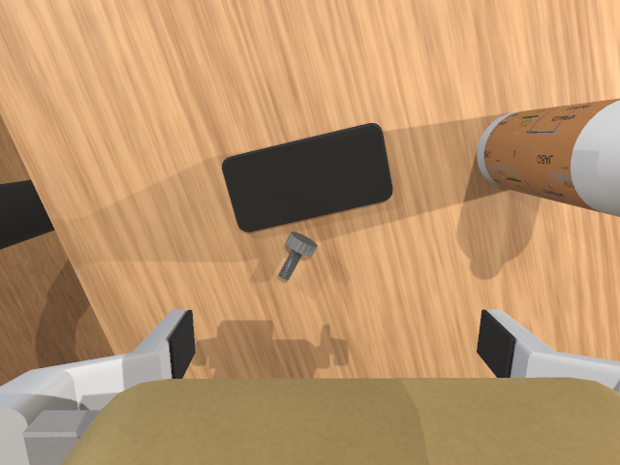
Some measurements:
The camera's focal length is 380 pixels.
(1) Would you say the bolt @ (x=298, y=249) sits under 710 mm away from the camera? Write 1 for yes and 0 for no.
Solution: 1
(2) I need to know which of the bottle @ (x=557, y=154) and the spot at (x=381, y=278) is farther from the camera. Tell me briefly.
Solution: The more distant is the spot at (x=381, y=278).
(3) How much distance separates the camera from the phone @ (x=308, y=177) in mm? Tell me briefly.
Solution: The depth is 352 mm.
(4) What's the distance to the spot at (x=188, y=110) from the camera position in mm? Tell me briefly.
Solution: Roughly 346 mm.
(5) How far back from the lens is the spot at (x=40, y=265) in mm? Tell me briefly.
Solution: The depth is 1068 mm.
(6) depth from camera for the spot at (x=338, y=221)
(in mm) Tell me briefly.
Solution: Estimated at 371 mm.
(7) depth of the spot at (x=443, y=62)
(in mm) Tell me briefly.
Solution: It's about 337 mm away.
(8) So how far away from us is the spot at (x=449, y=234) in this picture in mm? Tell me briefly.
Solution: Estimated at 375 mm.
